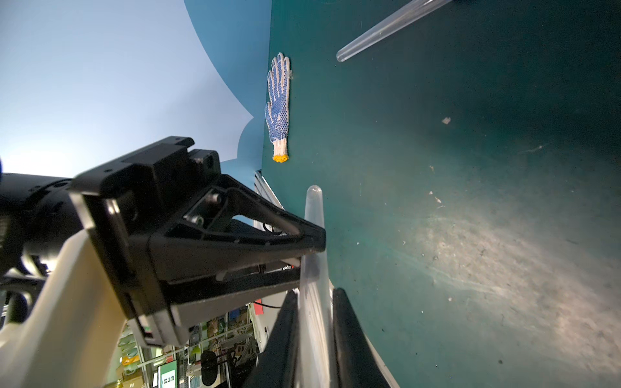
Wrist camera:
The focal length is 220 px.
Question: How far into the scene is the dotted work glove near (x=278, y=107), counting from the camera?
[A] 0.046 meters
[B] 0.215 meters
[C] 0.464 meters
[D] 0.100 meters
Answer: [C]

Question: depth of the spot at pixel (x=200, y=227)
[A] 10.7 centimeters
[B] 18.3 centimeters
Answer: [A]

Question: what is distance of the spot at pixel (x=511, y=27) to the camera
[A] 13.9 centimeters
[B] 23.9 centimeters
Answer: [A]

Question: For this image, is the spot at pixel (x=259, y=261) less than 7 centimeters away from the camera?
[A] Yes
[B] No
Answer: [B]

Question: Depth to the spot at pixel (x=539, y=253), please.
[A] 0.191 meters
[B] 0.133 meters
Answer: [B]

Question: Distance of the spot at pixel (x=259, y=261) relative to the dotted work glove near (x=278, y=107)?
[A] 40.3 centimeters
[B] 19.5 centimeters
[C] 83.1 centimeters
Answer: [A]

